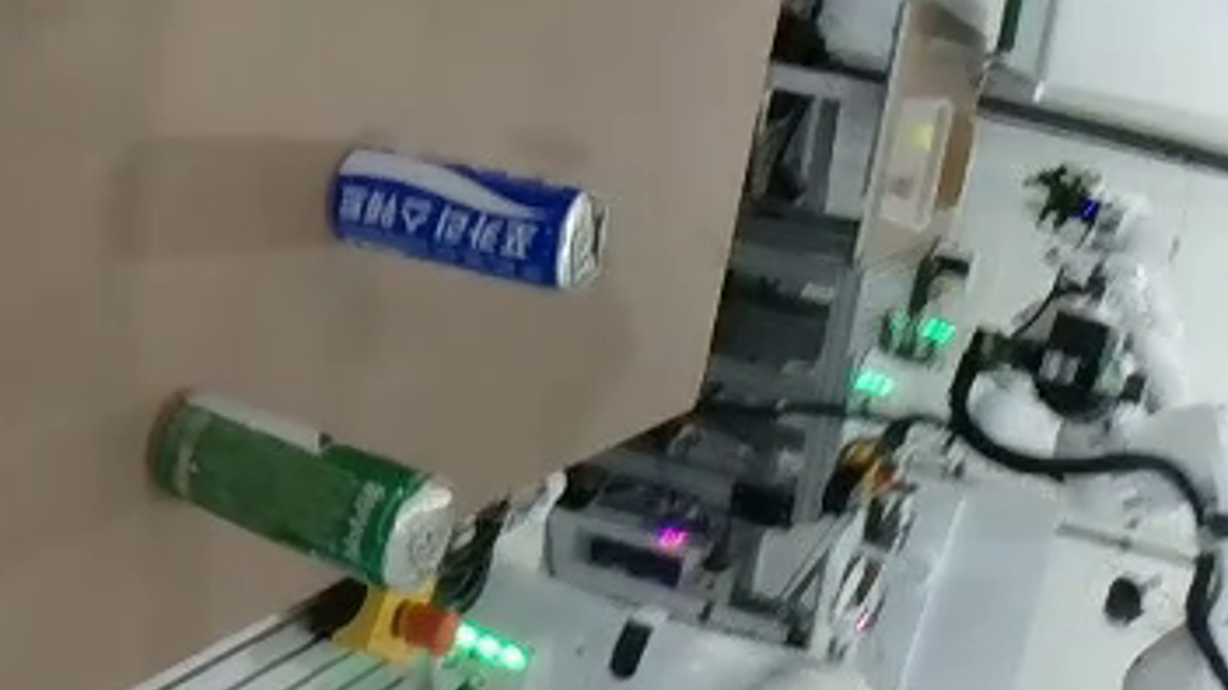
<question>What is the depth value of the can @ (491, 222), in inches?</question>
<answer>22.4 in.</answer>
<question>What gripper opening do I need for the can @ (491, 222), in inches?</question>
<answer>It measures about 1.8 in.</answer>
